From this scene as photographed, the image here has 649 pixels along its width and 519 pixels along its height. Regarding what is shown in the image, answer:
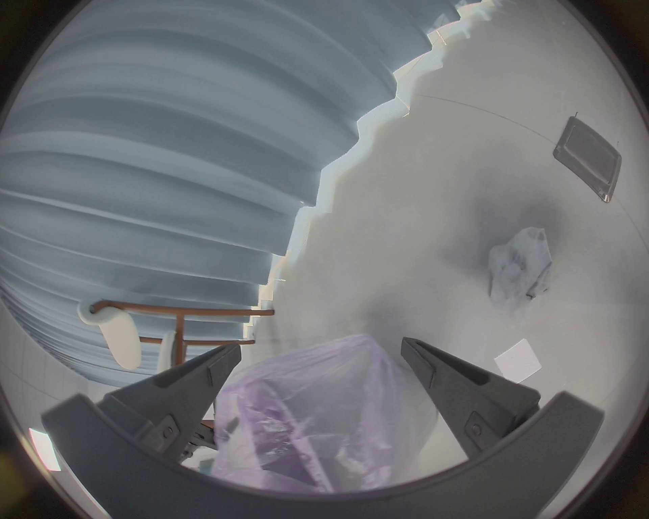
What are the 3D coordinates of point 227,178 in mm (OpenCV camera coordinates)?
(-255, -217, 404)

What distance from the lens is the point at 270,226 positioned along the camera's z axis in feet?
1.91

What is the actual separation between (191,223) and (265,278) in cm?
37.5

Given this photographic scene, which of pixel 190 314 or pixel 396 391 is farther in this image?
pixel 190 314

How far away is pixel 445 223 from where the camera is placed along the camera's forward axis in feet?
0.84

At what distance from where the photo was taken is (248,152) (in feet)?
1.28

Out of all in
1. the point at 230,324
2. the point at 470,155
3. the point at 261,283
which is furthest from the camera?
the point at 230,324

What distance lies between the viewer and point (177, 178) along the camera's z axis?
36.8cm

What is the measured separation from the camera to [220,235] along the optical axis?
488mm

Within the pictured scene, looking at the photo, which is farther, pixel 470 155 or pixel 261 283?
pixel 261 283

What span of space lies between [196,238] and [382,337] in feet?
2.11

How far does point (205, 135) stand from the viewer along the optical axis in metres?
0.31

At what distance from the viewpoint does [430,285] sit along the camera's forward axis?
0.870 feet

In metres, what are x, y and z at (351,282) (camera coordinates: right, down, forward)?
(0.064, 0.052, 0.405)

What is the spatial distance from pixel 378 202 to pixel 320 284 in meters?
0.27

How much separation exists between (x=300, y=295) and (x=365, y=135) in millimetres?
540

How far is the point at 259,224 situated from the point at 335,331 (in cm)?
40.7

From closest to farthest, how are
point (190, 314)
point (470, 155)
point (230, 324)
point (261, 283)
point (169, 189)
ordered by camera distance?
point (470, 155) → point (169, 189) → point (190, 314) → point (261, 283) → point (230, 324)

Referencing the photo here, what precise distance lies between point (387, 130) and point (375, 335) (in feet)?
1.63

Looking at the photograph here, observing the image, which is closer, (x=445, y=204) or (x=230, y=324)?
(x=445, y=204)

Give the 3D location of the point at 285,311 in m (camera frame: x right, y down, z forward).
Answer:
(-0.141, 0.188, 0.630)

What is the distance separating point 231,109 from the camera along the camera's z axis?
0.980 feet

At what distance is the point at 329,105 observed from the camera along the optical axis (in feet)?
1.17
